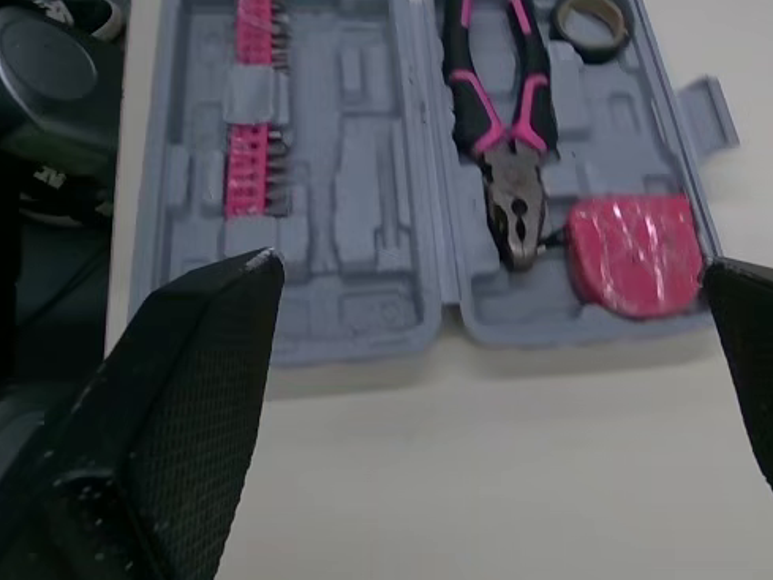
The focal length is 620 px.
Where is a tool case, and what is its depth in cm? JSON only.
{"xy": [383, 241], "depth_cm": 26.3}
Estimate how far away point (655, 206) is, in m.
0.277
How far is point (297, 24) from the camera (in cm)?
31.3
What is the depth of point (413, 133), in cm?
27.8
